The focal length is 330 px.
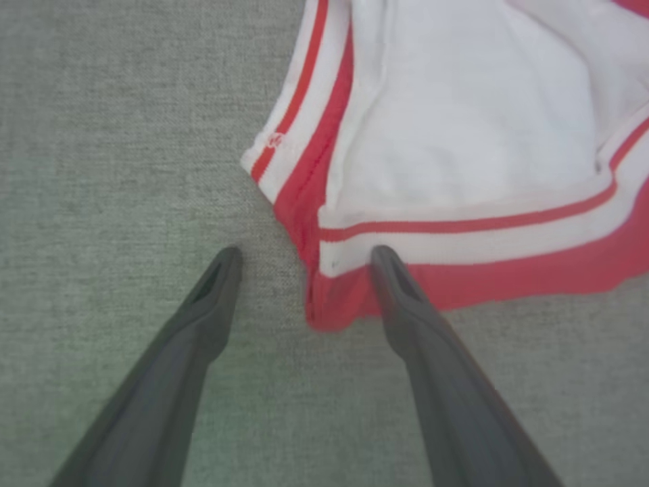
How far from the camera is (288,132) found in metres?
0.106

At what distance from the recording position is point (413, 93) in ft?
0.346

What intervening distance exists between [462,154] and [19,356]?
0.149 metres

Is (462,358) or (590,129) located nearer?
(462,358)

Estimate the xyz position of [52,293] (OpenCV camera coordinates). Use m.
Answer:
(-0.081, 0.015, 0.097)

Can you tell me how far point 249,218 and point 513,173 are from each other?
8.7cm

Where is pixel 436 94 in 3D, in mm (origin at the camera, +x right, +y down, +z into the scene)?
(36, -49, 106)

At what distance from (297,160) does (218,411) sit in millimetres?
80

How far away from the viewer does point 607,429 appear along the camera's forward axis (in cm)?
11.6

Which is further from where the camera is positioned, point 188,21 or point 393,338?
point 188,21

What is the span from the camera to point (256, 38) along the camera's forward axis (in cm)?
11.2

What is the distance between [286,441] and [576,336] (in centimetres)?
10.4

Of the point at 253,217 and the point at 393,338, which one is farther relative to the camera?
the point at 253,217

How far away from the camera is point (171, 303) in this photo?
0.328ft

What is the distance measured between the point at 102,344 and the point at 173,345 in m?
0.045

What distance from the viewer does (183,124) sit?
0.105m

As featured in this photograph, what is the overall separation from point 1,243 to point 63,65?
61 mm

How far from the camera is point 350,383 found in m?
0.105

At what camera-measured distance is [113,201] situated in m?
0.100

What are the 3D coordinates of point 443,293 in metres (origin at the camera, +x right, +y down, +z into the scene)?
(0.038, 0.016, 0.108)

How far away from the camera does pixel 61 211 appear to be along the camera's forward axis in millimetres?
99
